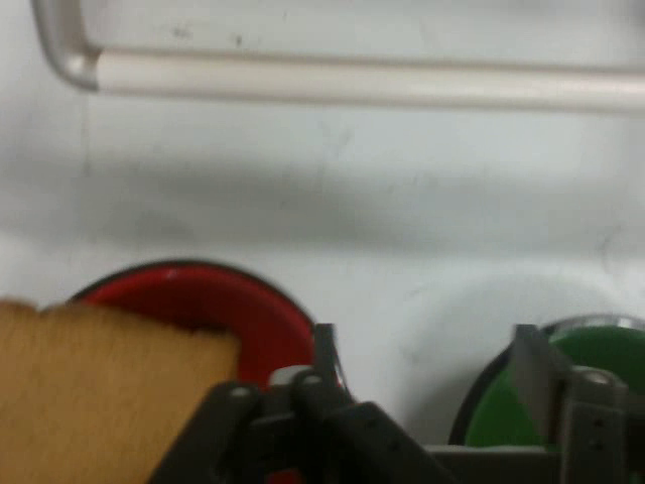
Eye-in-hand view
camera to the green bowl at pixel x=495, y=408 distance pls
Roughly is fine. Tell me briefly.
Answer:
The green bowl at pixel x=495, y=408 has a depth from the camera of 12 inches.
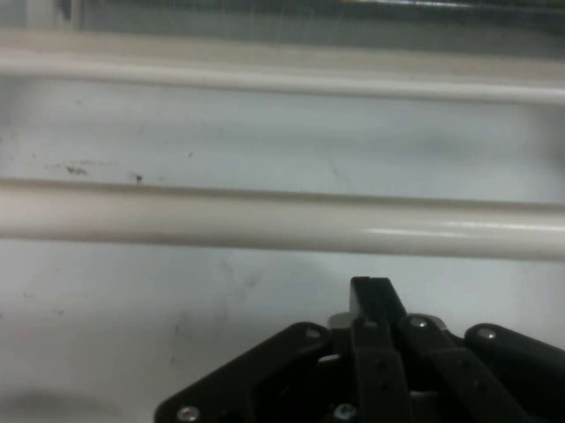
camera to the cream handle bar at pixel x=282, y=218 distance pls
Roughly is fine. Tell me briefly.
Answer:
The cream handle bar at pixel x=282, y=218 has a depth from the camera of 6 inches.
